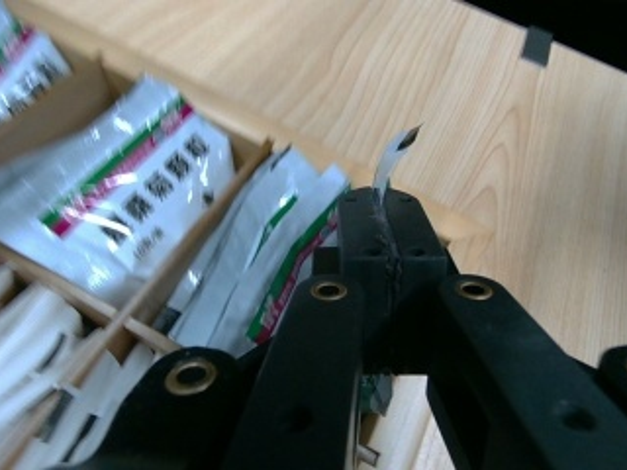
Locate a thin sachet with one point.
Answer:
(398, 151)

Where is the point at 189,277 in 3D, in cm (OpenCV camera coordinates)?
(-3.4, 1.1, 11.9)

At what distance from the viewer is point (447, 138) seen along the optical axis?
25.9 cm

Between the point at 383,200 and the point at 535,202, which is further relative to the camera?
the point at 535,202

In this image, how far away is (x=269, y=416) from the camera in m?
0.052

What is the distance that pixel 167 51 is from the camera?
26.7 centimetres

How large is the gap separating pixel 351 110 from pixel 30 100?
0.546 feet

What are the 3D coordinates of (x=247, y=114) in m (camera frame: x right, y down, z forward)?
(-0.023, -0.042, 0.150)

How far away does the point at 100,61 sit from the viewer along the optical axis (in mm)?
158

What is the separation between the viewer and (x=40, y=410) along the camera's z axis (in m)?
0.098

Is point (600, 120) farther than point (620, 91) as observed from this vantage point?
No

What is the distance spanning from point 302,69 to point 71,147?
17.8cm

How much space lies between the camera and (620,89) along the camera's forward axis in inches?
12.18

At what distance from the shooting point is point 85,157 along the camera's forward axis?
0.426 feet

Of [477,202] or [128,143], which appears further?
[477,202]

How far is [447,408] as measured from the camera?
0.076 meters

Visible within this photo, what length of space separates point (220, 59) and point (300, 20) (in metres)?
0.071

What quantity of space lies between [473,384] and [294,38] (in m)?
0.278
